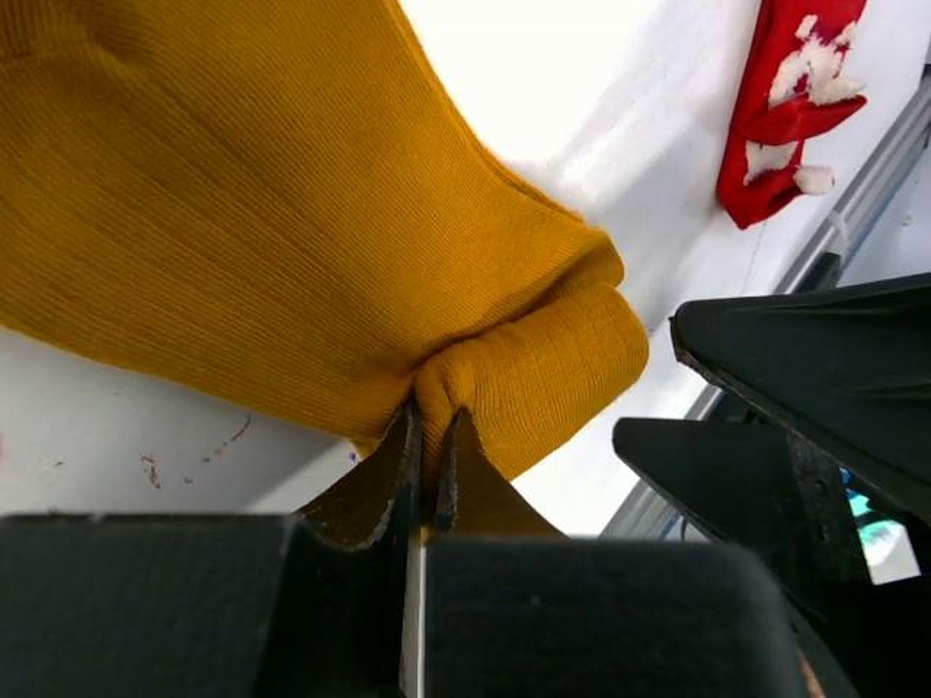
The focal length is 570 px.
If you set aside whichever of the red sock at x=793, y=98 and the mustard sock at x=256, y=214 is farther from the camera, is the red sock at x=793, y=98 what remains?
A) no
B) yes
A
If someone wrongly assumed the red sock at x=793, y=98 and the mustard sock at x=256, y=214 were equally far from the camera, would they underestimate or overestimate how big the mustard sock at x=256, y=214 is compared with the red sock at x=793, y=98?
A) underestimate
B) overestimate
B
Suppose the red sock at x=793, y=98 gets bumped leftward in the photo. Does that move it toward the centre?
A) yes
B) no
A
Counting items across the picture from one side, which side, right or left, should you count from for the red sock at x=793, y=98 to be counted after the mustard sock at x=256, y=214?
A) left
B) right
A
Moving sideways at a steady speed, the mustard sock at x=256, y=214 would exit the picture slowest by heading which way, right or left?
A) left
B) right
B
